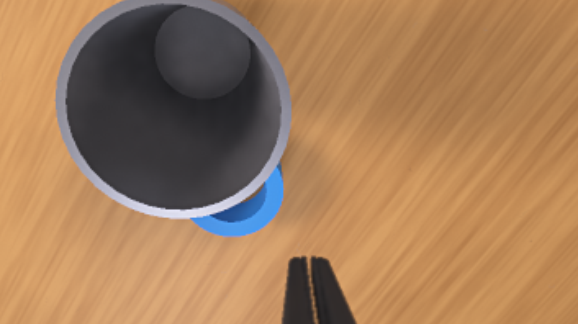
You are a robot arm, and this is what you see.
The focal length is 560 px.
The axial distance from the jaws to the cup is 14 centimeters.
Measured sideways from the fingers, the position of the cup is 5 centimeters left.
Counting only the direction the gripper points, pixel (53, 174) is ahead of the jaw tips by 15 centimeters.
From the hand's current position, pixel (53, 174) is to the left.
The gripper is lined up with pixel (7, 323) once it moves 15 centimeters left and 14 centimeters down.
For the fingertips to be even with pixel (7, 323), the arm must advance 15 centimeters.
